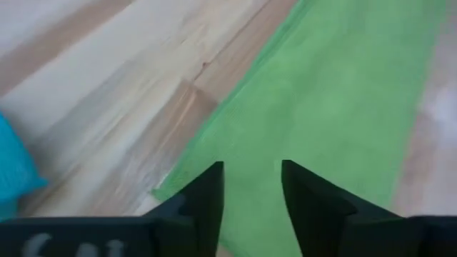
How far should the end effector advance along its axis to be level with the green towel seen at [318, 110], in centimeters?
10.0 cm

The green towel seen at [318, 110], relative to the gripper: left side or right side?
right

